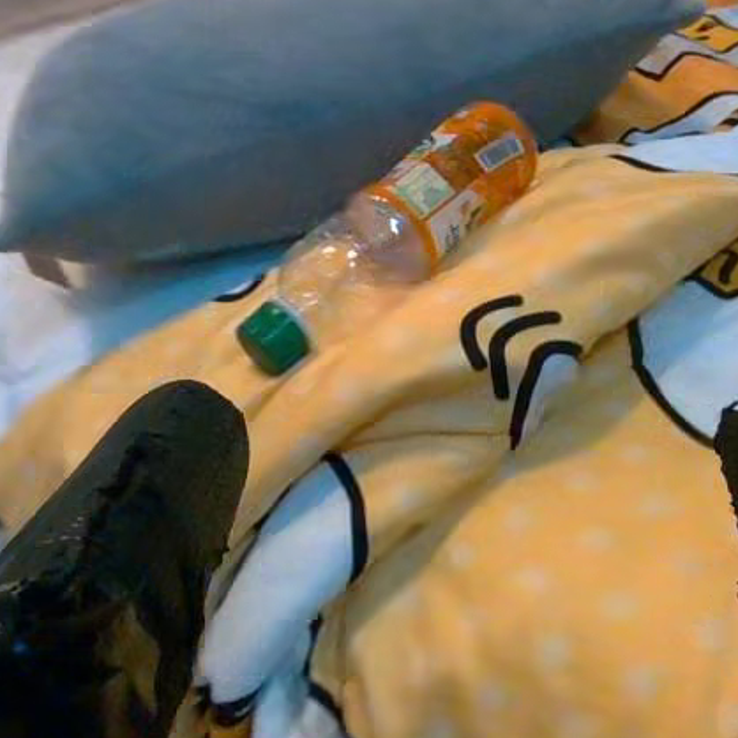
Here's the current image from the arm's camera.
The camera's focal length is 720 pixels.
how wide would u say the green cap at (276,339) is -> 27 mm
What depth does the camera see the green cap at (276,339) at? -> 327 mm
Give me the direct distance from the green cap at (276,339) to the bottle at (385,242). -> 76 mm
